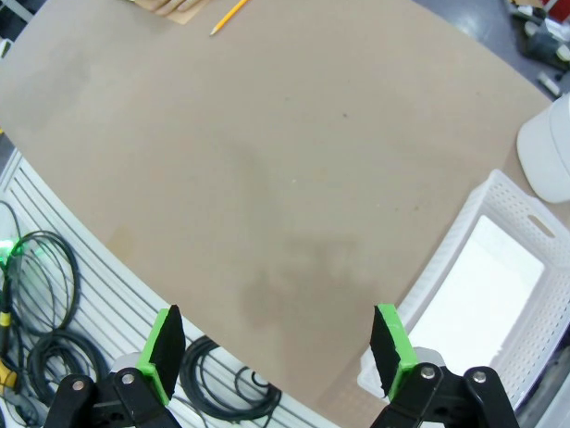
Estimate how far from the lens pixel (244, 326) is. Answer in m.
=> ~0.413 meters
How far away does pixel (397, 41) sit from the point where this was shot? Answer in m.
=> ~0.441 meters
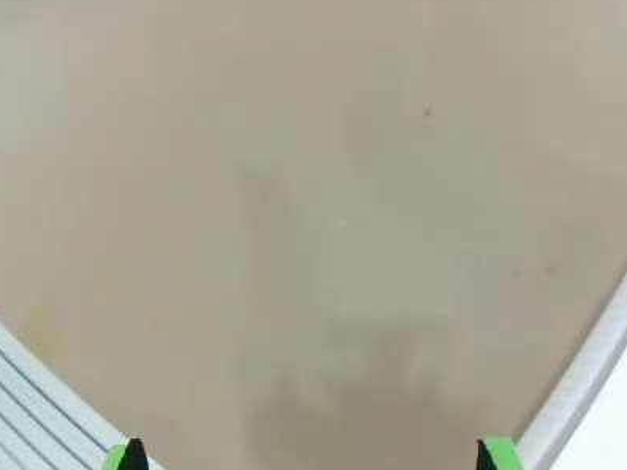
Estimate how far from the lens pixel (114, 198) is. Answer in m.
=> ~0.456 meters
How far away does pixel (46, 15) sit from the point where this was shot? Answer in m.
=> ~0.506 meters
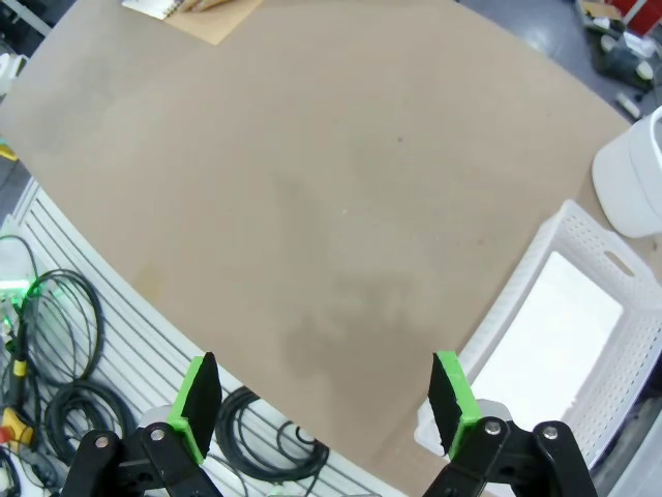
Estimate how far from the lens pixel (571, 23) is. Answer in m.
=> ~1.317 meters
How far away does pixel (144, 333) sit from the point where this was shot? Answer in m.
=> ~0.581 meters
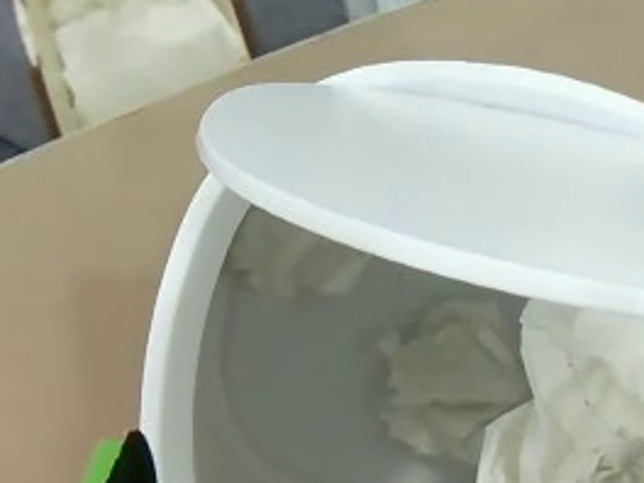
Estimate how far from the lens pixel (533, 76) is. Answer in m.
=> ~0.160 meters
How far away does pixel (289, 437) sit from the point where this was shot? Answer in m.
=> ~0.280 meters
